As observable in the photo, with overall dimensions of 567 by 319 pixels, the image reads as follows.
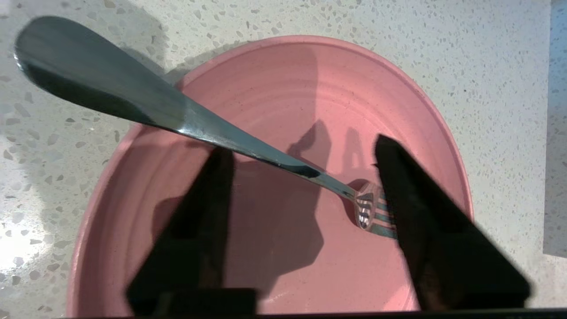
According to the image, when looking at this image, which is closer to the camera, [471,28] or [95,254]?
[95,254]

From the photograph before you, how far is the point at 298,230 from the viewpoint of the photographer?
14.2cm

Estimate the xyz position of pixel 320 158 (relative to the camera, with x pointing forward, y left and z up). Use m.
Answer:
(0.147, -0.018, 0.002)

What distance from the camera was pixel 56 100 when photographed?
10.3 cm

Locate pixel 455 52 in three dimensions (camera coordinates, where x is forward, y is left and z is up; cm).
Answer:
(21.0, -12.6, 8.1)

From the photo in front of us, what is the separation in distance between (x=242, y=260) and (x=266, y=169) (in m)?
0.043

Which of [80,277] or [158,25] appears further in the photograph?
[158,25]

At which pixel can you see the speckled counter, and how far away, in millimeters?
[495,79], 233 millimeters

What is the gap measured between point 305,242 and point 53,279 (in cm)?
10.2

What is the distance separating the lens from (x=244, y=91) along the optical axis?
0.122 m

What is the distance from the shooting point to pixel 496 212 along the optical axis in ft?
0.753

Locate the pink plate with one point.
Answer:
(275,106)

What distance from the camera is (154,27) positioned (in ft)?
0.390

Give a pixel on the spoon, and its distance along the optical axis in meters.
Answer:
(185, 120), 0.095 meters

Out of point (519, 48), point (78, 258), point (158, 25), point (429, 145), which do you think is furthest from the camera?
point (519, 48)

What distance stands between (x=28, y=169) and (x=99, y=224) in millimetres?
38

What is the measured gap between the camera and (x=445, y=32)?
0.673 feet

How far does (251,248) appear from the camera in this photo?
5.15 inches

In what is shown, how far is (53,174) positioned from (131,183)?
1.18 inches

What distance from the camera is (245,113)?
0.127 metres
